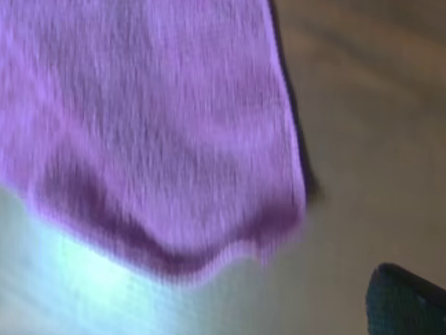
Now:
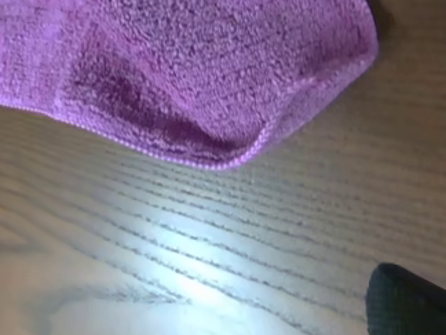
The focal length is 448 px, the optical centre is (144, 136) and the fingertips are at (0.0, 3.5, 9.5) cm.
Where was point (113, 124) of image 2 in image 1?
[82, 222]
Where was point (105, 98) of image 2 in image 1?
[76, 201]
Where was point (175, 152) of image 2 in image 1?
[133, 253]
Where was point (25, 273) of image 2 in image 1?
out of view
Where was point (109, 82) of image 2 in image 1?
[81, 188]
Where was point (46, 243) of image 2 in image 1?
[2, 292]
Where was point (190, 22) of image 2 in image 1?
[159, 161]
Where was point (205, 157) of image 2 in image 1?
[157, 265]
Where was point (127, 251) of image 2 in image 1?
[77, 312]
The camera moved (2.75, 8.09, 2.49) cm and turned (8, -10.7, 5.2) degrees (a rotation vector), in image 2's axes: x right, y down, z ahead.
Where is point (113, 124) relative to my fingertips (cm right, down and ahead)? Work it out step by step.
In image 1: (82, 222)
Lens distortion: small
With the camera's turn undone = (82, 222) rotated by (-8, 10.7, -5.2) degrees = (177, 290)
Shift in y = 290 - 124 = 166 px
Pixels from centre = 290 - 136 = 154 px
Depth = (focal length * move down - pixels from centre * move ahead) / shift = (448 * 8.09 - 154 * 2.49) / 166 = (3624.32 - 383.46) / 166 = 3240.86 / 166 = 19.5 cm
Right of the camera = (x - centre x) * depth / focal length = (113 - 144) * 19.5 / 448 = -1.3 cm
Down from the camera = (y - centre y) * depth / focal length = (124 - 136) * 19.5 / 448 = -0.5 cm
Offset = (right, down, depth) - fingertips = (-1.3, -0.5, 19.5) - (0.0, 3.5, 9.5) = (-1.3, -4.0, 10.0) cm
Would closing now pinch that exact spot? no
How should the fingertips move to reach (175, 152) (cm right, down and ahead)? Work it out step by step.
In image 1: (133, 253)
Lens distortion: small
With the camera's turn undone = (133, 253) rotated by (-8, 10.7, -5.2) degrees = (233, 322)
Shift in y = 322 - 152 = 170 px
Pixels from centre = 322 - 136 = 186 px
Depth = (focal length * move down - pixels from centre * move ahead) / shift = (448 * 8.09 - 186 * 2.49) / 170 = (3624.32 - 463.14) / 170 = 3161.18 / 170 = 18.6 cm
Right of the camera = (x - centre x) * depth / focal length = (175 - 144) * 18.6 / 448 = 1.3 cm
Down from the camera = (y - centre y) * depth / focal length = (152 - 136) * 18.6 / 448 = 0.7 cm
Offset = (right, down, depth) - fingertips = (1.3, 0.7, 18.6) - (0.0, 3.5, 9.5) = (1.3, -2.8, 9.1) cm
Would closing now pinch that exact spot? no
